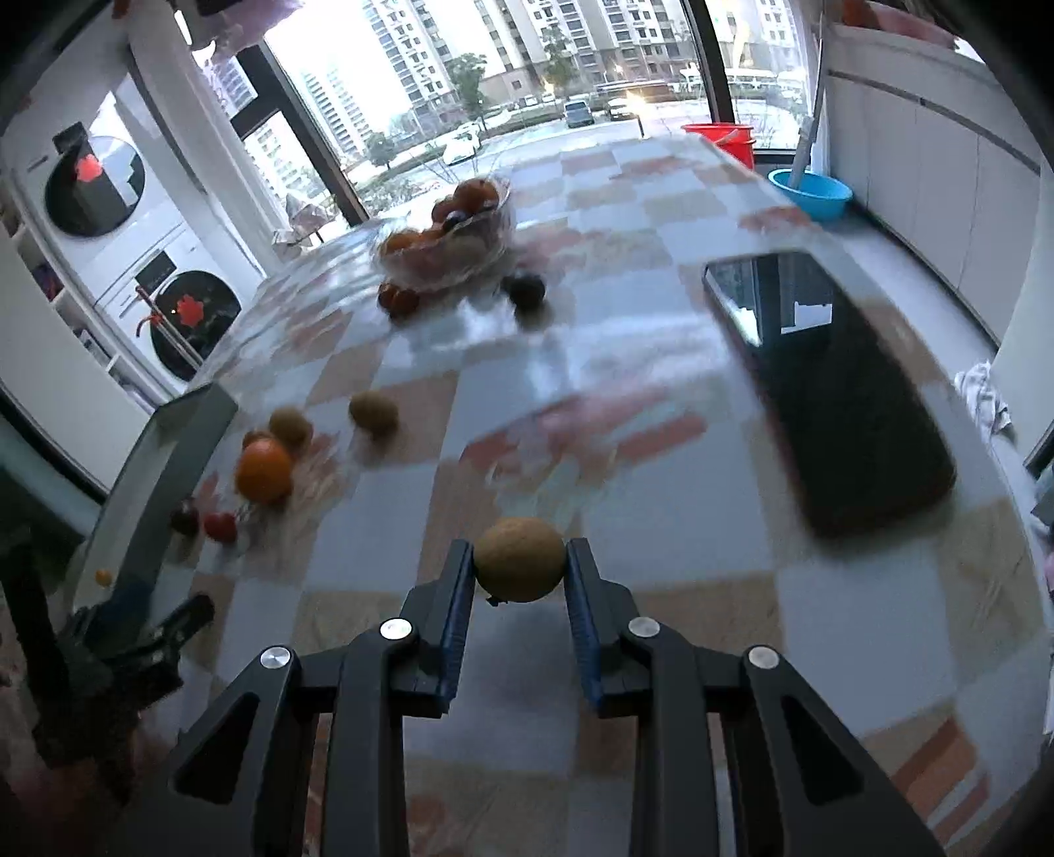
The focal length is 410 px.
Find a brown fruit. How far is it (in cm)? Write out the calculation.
Position in the image: (521, 554)
Endpoints: (473, 560), (565, 560)
Apparent span = 565 - 473 = 92 px
True span ~ 2.5 cm
Depth = focal length * true span / apparent span = 410 * 2.5 / 92 = 11.1 cm
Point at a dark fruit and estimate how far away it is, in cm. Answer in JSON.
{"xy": [221, 525], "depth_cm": 20.3}
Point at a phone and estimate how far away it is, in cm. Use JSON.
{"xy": [865, 453], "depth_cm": 10.5}
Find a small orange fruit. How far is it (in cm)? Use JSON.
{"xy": [265, 465], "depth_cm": 19.9}
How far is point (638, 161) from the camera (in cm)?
35.5
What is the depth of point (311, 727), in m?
0.061
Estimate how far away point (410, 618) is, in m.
0.084
